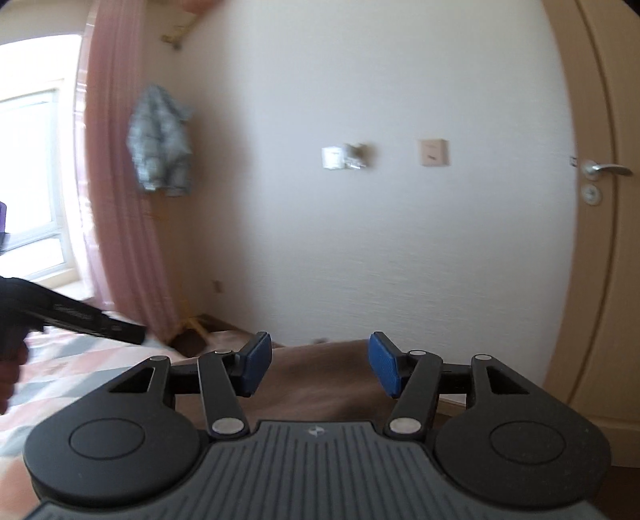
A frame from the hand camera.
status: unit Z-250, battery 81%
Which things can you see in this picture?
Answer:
There is a black gripper, a bed with checked bedding, a curtain, a window, a hanging garment, a wall switch and a door.
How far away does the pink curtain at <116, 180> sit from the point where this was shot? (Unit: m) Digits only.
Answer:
1.47
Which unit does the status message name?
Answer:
The status message names unit Z-250.
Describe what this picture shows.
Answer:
A black gripper with blue-tipped fingers points into a room with a bed, a curtained window, a pale wall and a wooden door, while a hand holds a dark object at the left.
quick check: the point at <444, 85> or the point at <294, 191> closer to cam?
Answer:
point at <444, 85>
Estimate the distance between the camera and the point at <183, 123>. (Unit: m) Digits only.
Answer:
1.55
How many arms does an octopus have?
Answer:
An octopus has eight arms.
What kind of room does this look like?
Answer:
It looks like a bedroom.
